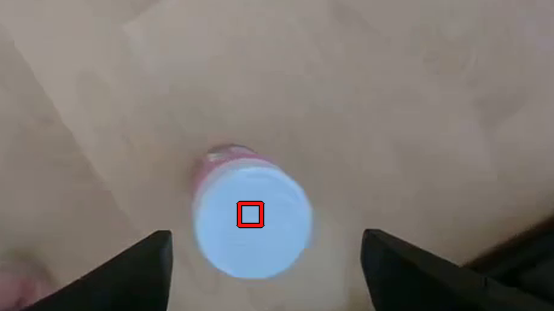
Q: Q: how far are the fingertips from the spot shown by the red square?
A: My estimate: 0.020 m.
